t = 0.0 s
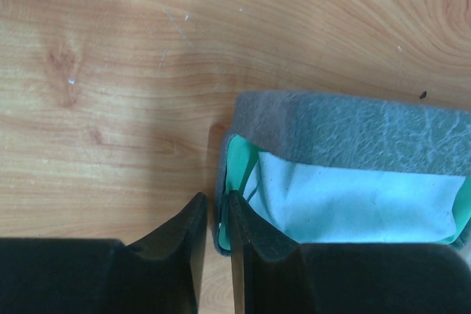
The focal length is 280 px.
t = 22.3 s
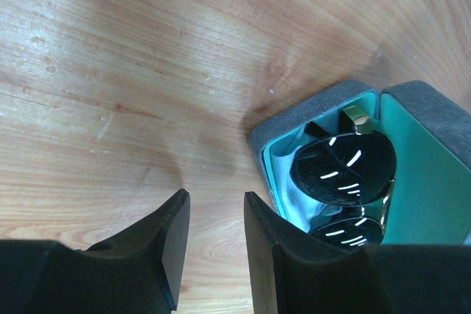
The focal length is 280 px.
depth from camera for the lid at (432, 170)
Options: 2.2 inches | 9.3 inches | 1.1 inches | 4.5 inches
4.5 inches
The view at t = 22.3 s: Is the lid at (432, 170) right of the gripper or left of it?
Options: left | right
right
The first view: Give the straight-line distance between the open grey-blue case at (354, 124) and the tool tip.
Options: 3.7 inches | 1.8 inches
3.7 inches
